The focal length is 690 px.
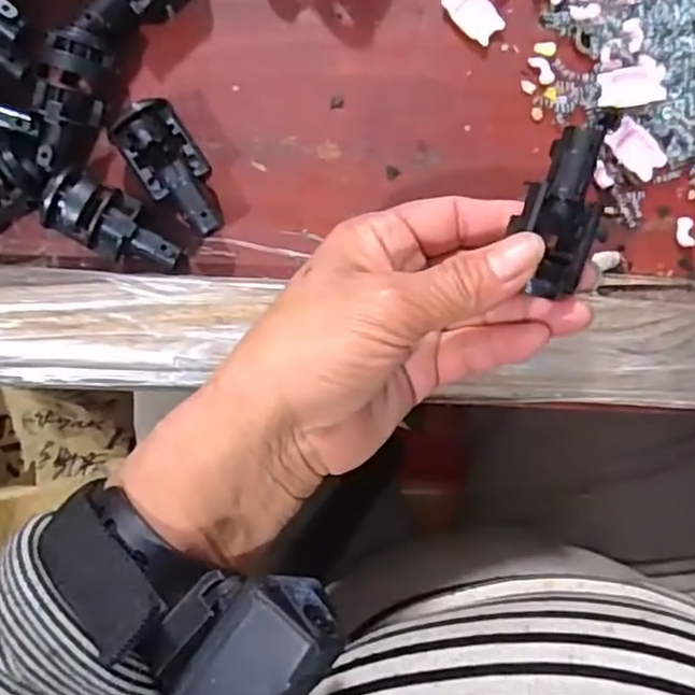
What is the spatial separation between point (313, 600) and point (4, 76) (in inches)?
8.69

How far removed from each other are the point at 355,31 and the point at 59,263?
152 millimetres

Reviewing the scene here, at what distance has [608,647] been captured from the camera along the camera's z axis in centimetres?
24.6

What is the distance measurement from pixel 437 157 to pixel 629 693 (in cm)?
20.9

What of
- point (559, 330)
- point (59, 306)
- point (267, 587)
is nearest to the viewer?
point (267, 587)

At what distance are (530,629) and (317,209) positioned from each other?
0.18m

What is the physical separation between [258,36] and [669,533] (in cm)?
31.2

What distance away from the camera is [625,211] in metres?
0.28

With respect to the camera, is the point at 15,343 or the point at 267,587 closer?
the point at 267,587

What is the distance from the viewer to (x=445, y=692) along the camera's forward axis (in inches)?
9.61

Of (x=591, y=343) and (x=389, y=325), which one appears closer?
(x=389, y=325)

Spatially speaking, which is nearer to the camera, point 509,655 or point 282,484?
point 282,484

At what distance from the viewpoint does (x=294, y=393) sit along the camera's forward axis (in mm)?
203

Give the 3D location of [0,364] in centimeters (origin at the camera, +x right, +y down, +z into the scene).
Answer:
(-13.4, 0.6, 26.7)

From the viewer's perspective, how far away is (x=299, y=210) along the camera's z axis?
0.915 feet

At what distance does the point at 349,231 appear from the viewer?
229mm

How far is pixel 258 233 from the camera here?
281 millimetres

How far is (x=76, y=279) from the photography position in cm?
26.8

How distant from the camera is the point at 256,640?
19.7 centimetres

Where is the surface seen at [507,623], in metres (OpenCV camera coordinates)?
(0.060, 0.103, 0.258)

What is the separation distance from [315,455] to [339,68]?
0.16 m

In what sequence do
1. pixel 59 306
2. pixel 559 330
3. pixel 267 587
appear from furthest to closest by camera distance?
pixel 59 306, pixel 559 330, pixel 267 587

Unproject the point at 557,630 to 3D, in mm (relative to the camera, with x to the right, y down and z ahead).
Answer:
(77, 103, 252)
